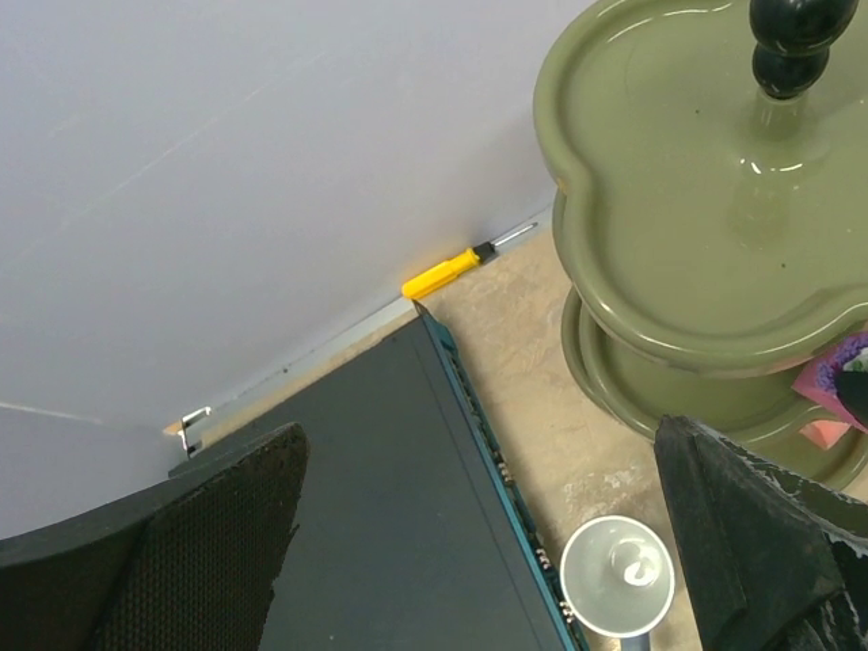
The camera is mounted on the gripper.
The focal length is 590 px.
### If you pan a magnifier upward starting at the photo's bottom edge, which of the black knob at (798, 26) or the top tier at (777, 224) does it pass over first?
the top tier

### If something struck the top tier at (777, 224) on its left as seen in the photo, would the top tier at (777, 224) move toward the middle or the edge of the frame?
the edge

### Suppose the photo is turned upside down. Does the top tier at (777, 224) end up nearer the top than the black knob at (798, 26)?
yes

### If the hand sits mid-frame, which side of it, right or left, has less room to spare because of the black knob at (798, 26)?
right

